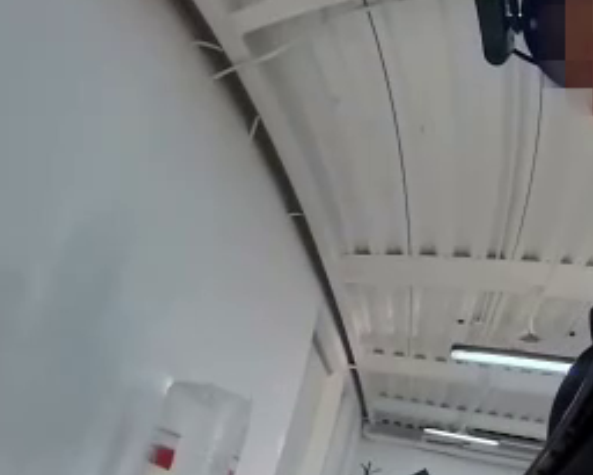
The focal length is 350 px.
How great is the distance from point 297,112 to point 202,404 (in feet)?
5.537

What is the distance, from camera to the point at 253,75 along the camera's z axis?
5.560 feet

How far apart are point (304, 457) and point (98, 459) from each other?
3290mm

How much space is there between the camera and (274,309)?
2.183 m

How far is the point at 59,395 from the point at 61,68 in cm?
96.5

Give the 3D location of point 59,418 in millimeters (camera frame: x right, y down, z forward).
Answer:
(-615, 480, 702)

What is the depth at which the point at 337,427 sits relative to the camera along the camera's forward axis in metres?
4.326

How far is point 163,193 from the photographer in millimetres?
1245

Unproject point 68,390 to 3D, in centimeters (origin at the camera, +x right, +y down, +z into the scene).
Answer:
(-60.3, 40.9, 74.8)

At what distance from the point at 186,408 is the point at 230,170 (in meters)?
1.217

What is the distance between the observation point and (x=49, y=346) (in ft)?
2.346

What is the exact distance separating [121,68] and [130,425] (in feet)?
4.098

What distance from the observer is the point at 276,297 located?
7.297 ft

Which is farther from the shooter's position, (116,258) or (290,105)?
(290,105)

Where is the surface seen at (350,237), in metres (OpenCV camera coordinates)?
(0.403, -0.003, 2.825)

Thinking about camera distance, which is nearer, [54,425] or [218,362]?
[54,425]

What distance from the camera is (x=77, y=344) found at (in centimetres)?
80.2

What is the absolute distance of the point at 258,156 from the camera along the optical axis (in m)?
2.081

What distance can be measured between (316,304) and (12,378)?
2.604 meters

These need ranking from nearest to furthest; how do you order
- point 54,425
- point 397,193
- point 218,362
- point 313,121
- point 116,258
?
point 54,425 → point 116,258 → point 218,362 → point 313,121 → point 397,193

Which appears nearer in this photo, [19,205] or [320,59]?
[19,205]

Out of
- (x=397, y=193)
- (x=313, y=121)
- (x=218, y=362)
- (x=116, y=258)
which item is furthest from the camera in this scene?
(x=397, y=193)

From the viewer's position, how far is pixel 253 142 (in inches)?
80.20
